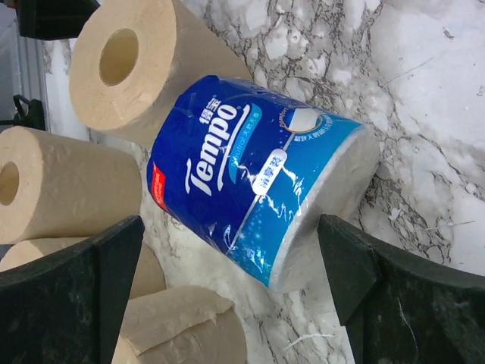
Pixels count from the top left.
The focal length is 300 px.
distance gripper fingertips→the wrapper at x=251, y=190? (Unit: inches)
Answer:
~0.7 inches
